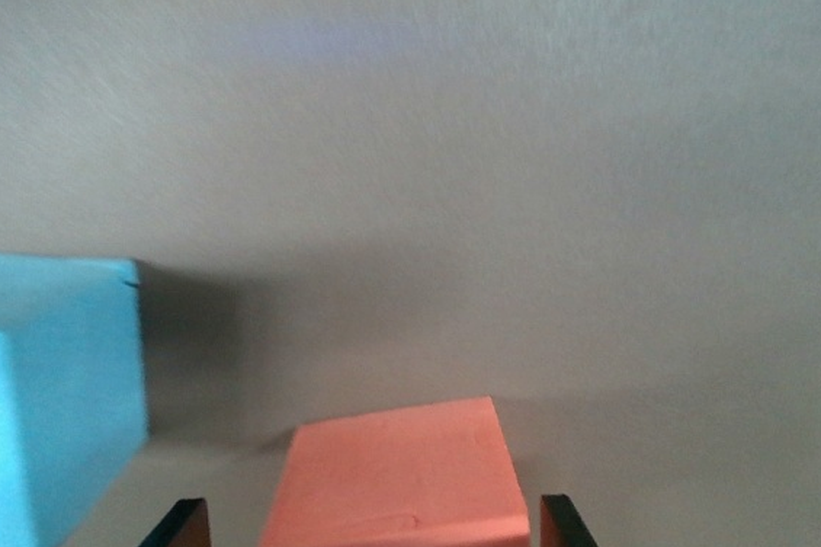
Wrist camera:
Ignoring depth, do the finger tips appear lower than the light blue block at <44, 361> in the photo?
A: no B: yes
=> B
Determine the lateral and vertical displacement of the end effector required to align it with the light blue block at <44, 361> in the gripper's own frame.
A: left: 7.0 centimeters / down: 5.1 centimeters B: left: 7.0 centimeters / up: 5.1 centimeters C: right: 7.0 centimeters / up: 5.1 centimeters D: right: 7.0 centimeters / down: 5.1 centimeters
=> B
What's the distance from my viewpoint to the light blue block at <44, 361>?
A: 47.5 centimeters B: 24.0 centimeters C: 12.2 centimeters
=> C
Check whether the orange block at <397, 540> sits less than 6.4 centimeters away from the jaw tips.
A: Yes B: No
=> A
